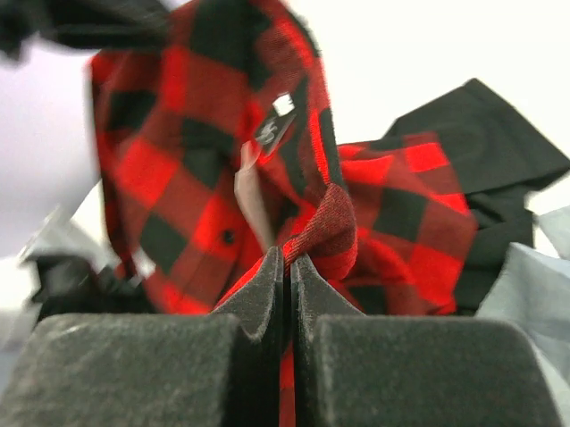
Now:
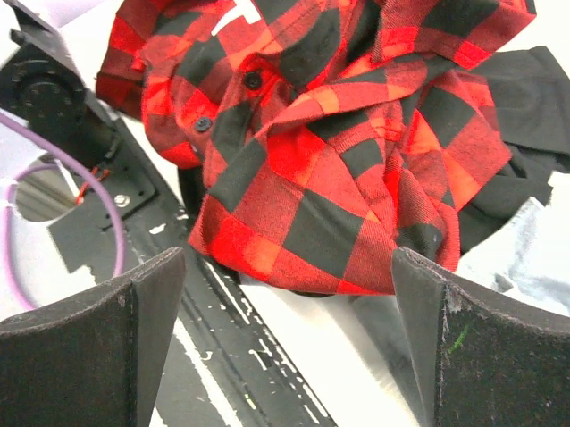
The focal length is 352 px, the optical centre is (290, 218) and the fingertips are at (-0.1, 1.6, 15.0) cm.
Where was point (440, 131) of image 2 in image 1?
[405, 229]
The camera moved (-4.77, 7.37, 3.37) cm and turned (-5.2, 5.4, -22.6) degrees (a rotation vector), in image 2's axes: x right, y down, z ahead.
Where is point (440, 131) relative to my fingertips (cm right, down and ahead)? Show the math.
Match in image 1: (405, 229)
Lens distortion: small
With the camera's turn undone = (405, 229) rotated by (5.2, -5.4, 22.6) degrees = (363, 234)
Parallax in y = 234 - 131 = 103 px
Pixels from centre = 234 - 218 = 16 px
Depth = (focal length * move down - pixels from centre * move ahead) / parallax = (352 * 7.37 - 16 * 3.37) / 103 = (2594.24 - 53.92) / 103 = 2540.32 / 103 = 24.7 cm
Right of the camera = (x - centre x) * depth / focal length = (440 - 290) * 24.7 / 352 = 10.5 cm
Down from the camera = (y - centre y) * depth / focal length = (131 - 218) * 24.7 / 352 = -6.1 cm
Offset = (right, down, depth) - fingertips = (10.5, -6.1, 24.7) - (-0.1, 1.6, 15.0) = (10.6, -7.7, 9.7) cm
Is that point where the fingertips would close? no
